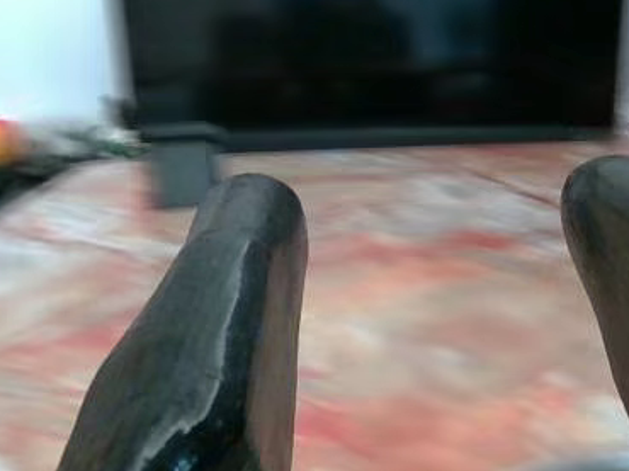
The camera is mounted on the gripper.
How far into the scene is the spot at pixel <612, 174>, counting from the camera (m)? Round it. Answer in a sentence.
The camera is separated from the spot at pixel <612, 174> by 0.09 m.
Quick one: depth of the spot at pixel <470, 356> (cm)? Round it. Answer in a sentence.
The spot at pixel <470, 356> appears at a camera distance of 36 cm.
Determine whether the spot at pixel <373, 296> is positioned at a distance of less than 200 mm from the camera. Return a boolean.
false
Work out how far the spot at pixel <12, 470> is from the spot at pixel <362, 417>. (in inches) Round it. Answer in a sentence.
Measured point to point, the spot at pixel <12, 470> and the spot at pixel <362, 417> are 6 in apart.
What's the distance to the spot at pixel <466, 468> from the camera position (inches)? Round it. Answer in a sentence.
From the lens, the spot at pixel <466, 468> is about 11 in away.
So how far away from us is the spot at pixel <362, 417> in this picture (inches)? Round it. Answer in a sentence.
In this image, the depth of the spot at pixel <362, 417> is roughly 12 in.
